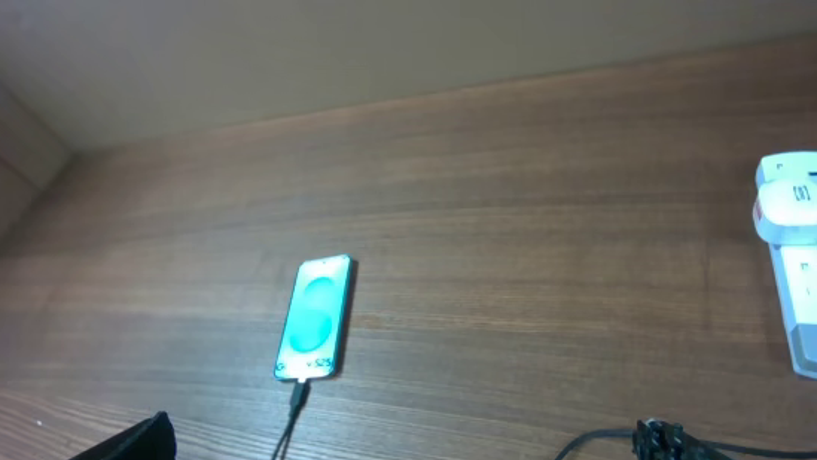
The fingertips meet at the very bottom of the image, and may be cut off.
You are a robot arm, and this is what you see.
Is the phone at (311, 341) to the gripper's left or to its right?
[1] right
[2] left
[2] left
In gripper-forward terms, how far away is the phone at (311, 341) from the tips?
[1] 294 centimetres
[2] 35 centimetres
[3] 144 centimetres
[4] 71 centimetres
[2] 35 centimetres
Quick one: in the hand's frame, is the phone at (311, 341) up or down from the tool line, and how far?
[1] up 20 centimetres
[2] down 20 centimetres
[2] down 20 centimetres
